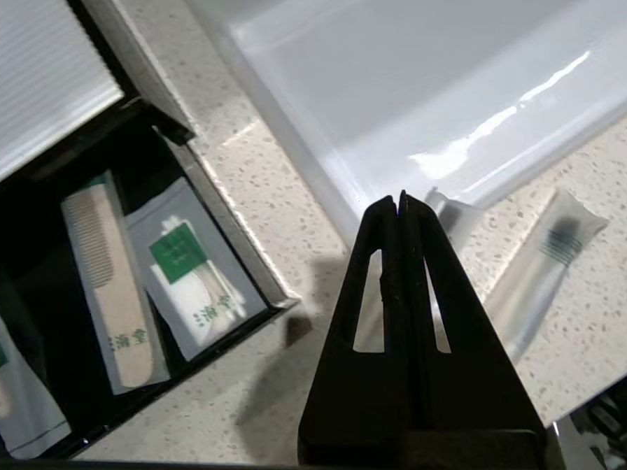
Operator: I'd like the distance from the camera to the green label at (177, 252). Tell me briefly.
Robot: Close to 29.4 cm.
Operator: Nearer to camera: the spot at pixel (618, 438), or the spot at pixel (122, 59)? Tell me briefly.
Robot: The spot at pixel (122, 59), I think.
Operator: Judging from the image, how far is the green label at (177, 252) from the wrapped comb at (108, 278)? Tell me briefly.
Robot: Estimated: 4.9 cm.
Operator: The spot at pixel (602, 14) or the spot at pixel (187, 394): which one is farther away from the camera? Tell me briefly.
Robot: The spot at pixel (602, 14) is the farther one.
